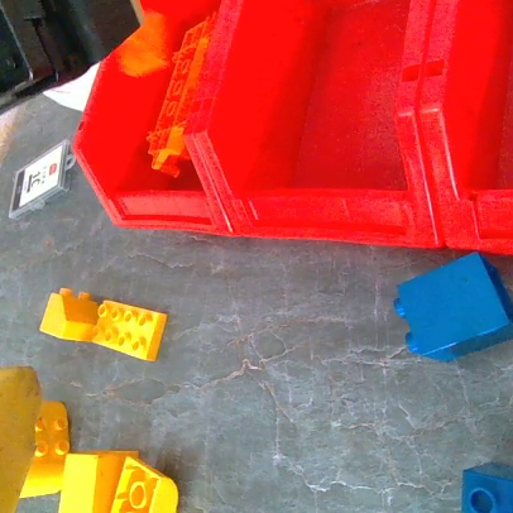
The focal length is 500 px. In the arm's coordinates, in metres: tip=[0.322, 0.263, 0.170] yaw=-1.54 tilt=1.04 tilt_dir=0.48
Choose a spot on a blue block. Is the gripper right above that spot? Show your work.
Blue block: at (458, 311)
Spot straight below the gripper: (501, 414)
Offset right in the image ~ -0.003 m
Offset up in the image ~ 0.038 m
Image right, in the arm's axes = (cos(yaw), sin(yaw)) = (cos(-1.54), sin(-1.54)) = (0.031, -1.000)
Image up, in the arm's axes = (-sin(yaw), cos(yaw)) = (1.000, 0.031)
Move = offset right * image right + offset up * image up = -0.003 * (0.031, -1.000) + 0.038 * (1.000, 0.031) = (0.038, 0.004) m
New position = tip + move = (0.322, 0.263) + (0.038, 0.004) = (0.360, 0.267) m
Length of the move = sqrt(0.038**2 + 0.004**2) = 0.038 m
Lined up (within 0.02 m)? 0.038 >= 0.02, so no
